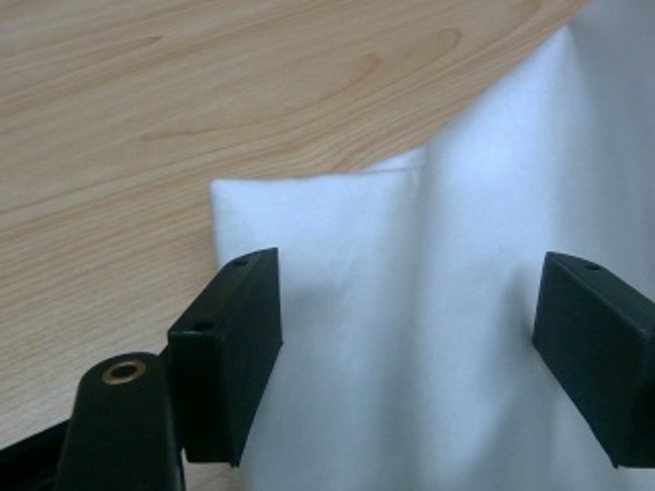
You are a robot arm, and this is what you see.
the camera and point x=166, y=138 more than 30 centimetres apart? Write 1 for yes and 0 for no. 0
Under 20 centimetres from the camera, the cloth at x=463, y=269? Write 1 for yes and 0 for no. 1
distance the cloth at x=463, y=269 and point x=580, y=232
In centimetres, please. About 3.6 centimetres, straight-line.
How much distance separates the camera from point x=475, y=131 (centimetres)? Roughly 11.2 centimetres from the viewpoint.
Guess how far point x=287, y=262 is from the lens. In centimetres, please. About 10.4 centimetres.
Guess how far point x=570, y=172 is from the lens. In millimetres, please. 105 millimetres.
